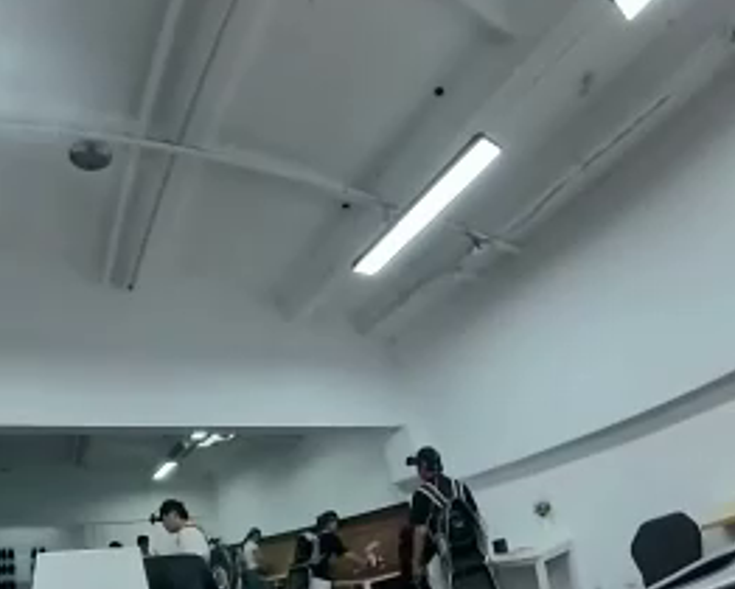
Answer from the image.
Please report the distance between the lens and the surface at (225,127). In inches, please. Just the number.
107.5
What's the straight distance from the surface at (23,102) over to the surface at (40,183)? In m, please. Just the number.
0.642
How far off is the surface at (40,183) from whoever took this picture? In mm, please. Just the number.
2443
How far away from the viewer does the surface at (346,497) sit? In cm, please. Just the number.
534.9
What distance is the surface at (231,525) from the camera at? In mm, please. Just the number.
5125
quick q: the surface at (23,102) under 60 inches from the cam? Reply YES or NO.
NO
